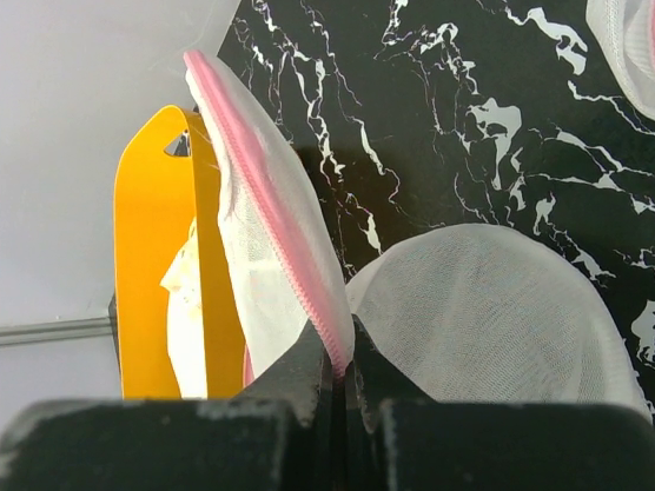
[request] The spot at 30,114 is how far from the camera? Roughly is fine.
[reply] 56cm
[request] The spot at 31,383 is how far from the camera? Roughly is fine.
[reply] 86cm
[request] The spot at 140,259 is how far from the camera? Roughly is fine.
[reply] 50cm
